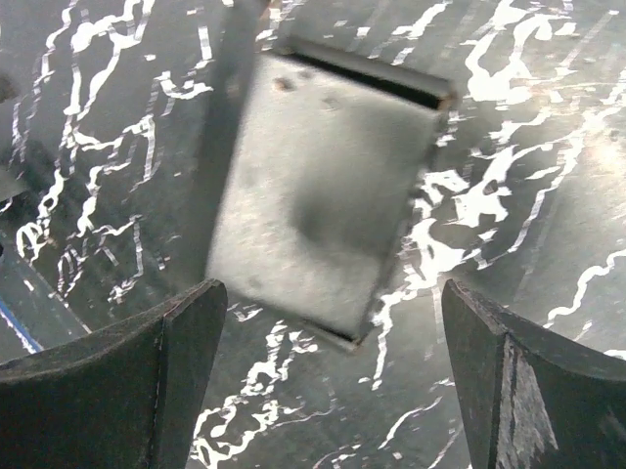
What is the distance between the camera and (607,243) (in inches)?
6.80

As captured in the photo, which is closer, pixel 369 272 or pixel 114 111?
pixel 369 272

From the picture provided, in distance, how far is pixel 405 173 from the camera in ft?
0.596

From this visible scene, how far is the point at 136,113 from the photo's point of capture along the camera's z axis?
27.9 centimetres

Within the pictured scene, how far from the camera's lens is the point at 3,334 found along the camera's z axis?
0.403 metres

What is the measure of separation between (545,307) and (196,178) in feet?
0.683

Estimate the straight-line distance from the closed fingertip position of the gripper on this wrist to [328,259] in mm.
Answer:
49

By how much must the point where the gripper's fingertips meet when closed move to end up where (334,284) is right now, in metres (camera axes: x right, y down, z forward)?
(0.004, 0.005, 0.052)

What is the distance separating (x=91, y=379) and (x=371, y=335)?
17.7cm

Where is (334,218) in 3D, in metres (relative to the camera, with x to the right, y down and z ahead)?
(0.010, -0.007, 0.191)

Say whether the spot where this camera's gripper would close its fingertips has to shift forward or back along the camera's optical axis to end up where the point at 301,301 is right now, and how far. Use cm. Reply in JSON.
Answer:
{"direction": "forward", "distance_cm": 6.0}

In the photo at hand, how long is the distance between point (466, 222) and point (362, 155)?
6.2 centimetres

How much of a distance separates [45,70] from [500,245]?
31.7 centimetres

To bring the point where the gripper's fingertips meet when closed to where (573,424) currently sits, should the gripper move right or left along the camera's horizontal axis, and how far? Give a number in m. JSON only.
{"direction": "right", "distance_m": 0.032}

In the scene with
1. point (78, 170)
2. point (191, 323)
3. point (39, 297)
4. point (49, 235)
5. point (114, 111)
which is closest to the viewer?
point (191, 323)

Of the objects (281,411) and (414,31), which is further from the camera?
(281,411)

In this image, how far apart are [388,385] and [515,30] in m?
0.189

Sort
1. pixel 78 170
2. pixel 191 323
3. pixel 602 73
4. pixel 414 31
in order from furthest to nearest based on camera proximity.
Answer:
pixel 78 170
pixel 414 31
pixel 602 73
pixel 191 323

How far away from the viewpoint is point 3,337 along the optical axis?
1.325 ft

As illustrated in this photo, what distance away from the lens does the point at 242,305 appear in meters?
0.272

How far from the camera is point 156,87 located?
268 millimetres

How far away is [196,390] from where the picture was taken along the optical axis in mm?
125

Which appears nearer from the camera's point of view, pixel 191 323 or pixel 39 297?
pixel 191 323

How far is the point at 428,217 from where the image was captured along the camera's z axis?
0.207 m

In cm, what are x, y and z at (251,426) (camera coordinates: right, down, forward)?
(-4.1, 13.0, 29.0)

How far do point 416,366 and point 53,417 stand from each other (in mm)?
191

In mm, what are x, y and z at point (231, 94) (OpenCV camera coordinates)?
(-45, -79, 245)
